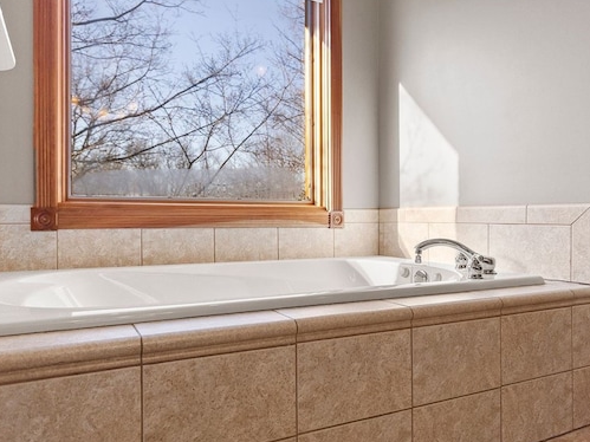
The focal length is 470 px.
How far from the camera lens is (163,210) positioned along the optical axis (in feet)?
7.00

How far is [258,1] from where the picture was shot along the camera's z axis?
2453mm

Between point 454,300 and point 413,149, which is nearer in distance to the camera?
point 454,300

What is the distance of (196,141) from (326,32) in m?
0.96

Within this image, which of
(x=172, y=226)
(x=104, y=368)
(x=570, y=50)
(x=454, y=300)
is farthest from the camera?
(x=172, y=226)

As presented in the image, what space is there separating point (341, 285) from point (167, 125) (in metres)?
1.15

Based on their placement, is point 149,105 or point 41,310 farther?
point 149,105

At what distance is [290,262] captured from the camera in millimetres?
2241

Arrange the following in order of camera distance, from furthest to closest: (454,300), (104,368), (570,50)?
(570,50), (454,300), (104,368)

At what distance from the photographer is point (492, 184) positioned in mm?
2085

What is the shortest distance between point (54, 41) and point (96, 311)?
143 centimetres

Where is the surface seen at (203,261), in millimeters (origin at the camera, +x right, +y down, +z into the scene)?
(-436, 195, 2206)

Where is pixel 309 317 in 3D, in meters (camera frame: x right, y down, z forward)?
(0.03, 0.23, 1.14)

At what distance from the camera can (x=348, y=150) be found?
2.63m

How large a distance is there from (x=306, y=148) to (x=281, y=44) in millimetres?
578

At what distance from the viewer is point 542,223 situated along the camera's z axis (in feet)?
6.21

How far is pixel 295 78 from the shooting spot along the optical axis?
2578 millimetres

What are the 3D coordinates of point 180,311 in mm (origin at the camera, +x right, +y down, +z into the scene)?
(-269, 212, 1078)

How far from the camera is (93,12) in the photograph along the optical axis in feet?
6.76

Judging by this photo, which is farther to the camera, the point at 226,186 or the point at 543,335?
the point at 226,186

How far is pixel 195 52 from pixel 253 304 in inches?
61.9

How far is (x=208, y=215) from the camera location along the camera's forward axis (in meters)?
2.23

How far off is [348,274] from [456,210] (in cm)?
60
